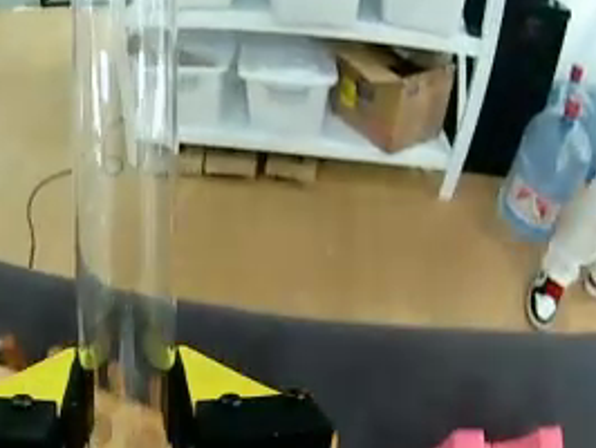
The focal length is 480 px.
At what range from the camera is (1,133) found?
169.3cm

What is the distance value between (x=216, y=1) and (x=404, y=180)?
913mm

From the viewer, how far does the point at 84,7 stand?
8.2 centimetres

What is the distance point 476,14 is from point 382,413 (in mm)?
1443

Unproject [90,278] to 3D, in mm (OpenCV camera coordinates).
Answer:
(-40, 11, 86)

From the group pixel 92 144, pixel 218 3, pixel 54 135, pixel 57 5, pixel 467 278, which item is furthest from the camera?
pixel 57 5

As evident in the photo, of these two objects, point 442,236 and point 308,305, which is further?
point 442,236

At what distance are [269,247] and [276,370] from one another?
3.737ft

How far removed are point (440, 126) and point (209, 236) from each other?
0.901 m

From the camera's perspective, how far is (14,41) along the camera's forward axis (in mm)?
2357

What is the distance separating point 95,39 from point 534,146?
1.624 m

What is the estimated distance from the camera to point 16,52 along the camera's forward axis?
225.2 cm

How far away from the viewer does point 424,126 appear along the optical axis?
1576 millimetres

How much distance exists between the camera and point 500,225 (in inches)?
63.67

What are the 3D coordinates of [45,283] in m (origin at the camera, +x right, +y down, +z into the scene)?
(-0.182, 0.047, 0.311)

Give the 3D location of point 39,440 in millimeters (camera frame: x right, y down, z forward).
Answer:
(-37, 35, 60)

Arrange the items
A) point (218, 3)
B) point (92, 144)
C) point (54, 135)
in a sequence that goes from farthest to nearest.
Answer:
point (54, 135) → point (218, 3) → point (92, 144)

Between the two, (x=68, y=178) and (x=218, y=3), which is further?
(x=68, y=178)

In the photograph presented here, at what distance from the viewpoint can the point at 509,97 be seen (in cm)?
157.1

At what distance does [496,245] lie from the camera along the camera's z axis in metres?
1.546

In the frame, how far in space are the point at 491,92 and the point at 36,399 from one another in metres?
1.743

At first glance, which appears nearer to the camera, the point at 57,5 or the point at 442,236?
the point at 442,236

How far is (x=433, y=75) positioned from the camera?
4.692 feet
